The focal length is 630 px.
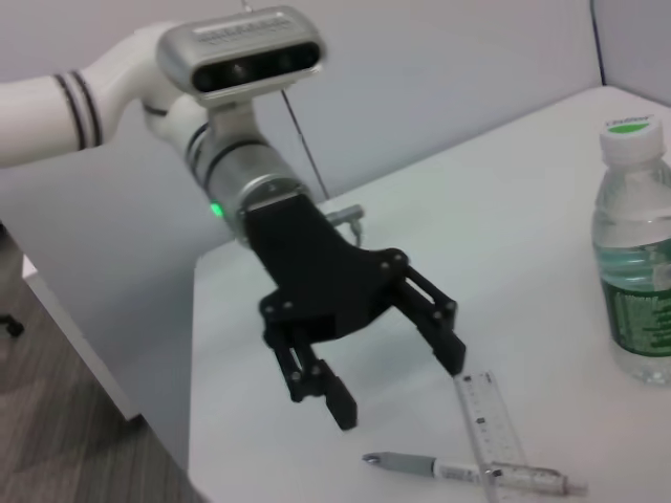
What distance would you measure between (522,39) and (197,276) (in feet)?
1.674

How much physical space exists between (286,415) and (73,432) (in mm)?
1532

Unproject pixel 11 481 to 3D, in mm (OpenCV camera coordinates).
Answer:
(-893, 616, 1723)

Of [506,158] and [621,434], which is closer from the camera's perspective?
[621,434]

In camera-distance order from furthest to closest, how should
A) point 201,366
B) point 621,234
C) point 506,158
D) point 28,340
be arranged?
1. point 28,340
2. point 506,158
3. point 201,366
4. point 621,234

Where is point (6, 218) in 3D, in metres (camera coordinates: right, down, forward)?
(-0.420, -0.043, 0.802)

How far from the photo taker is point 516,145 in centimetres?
79.7

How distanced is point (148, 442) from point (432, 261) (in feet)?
4.180

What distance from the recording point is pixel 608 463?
386mm

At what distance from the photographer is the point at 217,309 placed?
0.709 meters

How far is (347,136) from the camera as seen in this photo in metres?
0.835

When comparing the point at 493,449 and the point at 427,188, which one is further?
the point at 427,188

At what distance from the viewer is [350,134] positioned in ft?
2.738

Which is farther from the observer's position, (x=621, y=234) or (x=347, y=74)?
(x=347, y=74)

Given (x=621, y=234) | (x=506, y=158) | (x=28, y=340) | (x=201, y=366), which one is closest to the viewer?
(x=621, y=234)

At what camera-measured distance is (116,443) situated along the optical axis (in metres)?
1.700

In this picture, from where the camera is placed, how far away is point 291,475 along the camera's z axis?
0.464m

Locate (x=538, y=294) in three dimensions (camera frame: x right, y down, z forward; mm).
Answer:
(166, 36, 541)

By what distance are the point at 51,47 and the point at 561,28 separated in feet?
2.026

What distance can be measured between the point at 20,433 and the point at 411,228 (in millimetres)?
1683

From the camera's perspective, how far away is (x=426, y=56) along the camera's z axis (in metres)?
0.805

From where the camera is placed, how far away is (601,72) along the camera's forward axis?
85.4 cm

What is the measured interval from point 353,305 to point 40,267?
2.019ft
